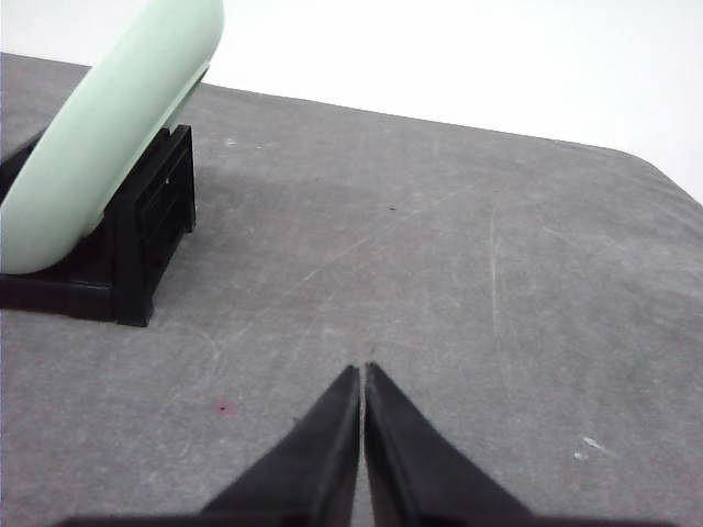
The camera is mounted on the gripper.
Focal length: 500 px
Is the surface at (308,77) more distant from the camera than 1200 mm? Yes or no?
no

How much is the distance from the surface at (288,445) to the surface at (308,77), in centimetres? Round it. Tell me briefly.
The real-world distance between the surface at (288,445) and the surface at (308,77) is approximately 64 cm.

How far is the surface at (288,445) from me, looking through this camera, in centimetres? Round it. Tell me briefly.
The camera sees the surface at (288,445) at a depth of 8 cm.

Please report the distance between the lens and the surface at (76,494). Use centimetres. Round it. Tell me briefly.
The surface at (76,494) is at a depth of 20 cm.

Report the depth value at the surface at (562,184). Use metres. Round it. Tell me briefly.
In this image, the depth of the surface at (562,184) is roughly 0.57 m.

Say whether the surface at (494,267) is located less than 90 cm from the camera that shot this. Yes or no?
yes

